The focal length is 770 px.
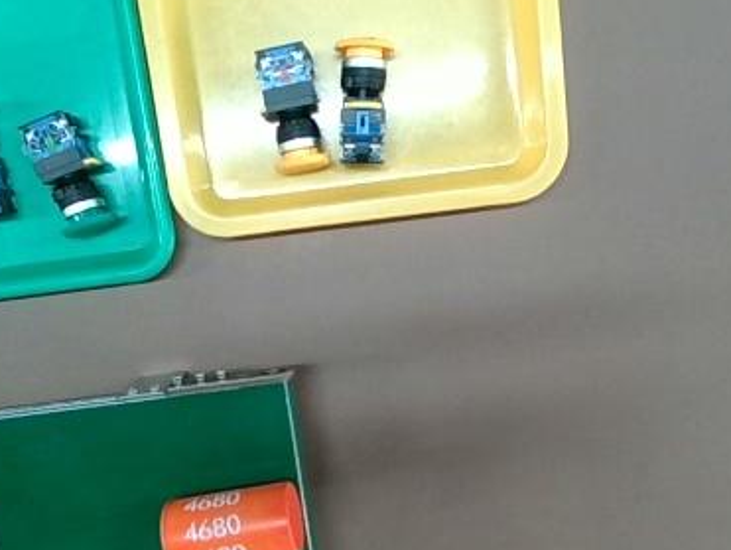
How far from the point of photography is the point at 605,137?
535 millimetres

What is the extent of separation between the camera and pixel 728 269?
54.2cm

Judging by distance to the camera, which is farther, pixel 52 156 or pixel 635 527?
pixel 635 527

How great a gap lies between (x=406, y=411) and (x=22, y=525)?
0.275m

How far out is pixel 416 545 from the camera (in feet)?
1.844

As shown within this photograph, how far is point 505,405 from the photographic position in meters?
0.552

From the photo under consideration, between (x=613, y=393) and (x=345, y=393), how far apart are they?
19.5 cm

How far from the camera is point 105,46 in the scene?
531 mm

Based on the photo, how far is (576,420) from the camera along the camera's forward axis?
1.812 ft

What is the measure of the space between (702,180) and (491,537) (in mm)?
297

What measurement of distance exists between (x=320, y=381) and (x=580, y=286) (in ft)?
0.648

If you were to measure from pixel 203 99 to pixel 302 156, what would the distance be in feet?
0.270

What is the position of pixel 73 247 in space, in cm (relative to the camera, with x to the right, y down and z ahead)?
(-20.8, -1.9, 54.3)

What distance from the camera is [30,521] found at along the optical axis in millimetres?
490

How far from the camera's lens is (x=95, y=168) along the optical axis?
0.534m

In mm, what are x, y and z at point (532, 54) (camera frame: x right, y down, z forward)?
(110, -144, 518)

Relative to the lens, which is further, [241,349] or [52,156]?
[241,349]

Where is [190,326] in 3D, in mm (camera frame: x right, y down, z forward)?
(-127, 38, 549)

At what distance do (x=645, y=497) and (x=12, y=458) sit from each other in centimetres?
44.9

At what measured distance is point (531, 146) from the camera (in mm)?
529

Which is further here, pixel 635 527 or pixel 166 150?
pixel 635 527
